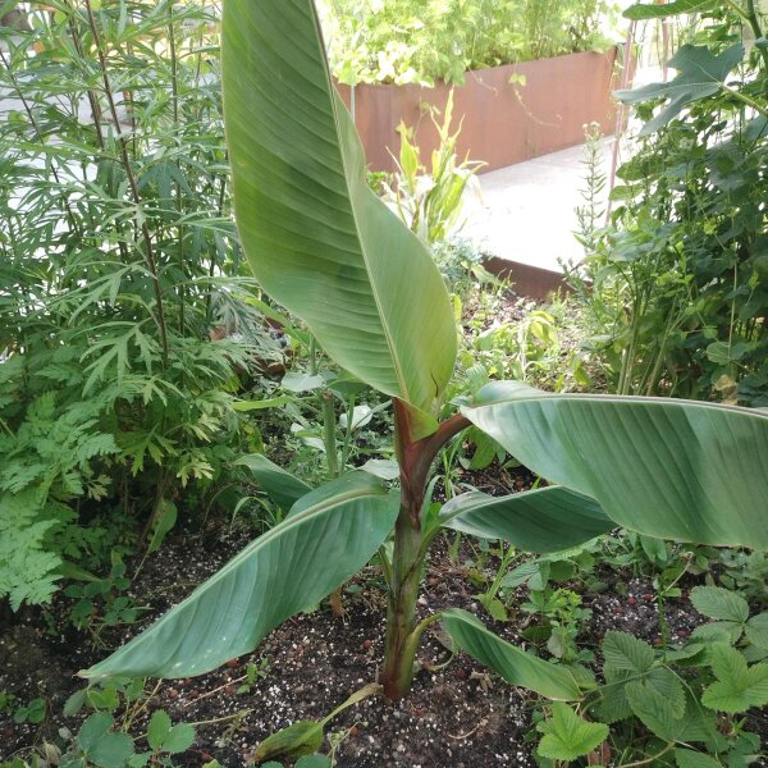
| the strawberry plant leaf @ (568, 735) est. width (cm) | 7.1 |
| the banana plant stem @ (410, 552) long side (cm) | 34.3 |
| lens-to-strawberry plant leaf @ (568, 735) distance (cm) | 118.5 |
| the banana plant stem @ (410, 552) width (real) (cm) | 3.6 |
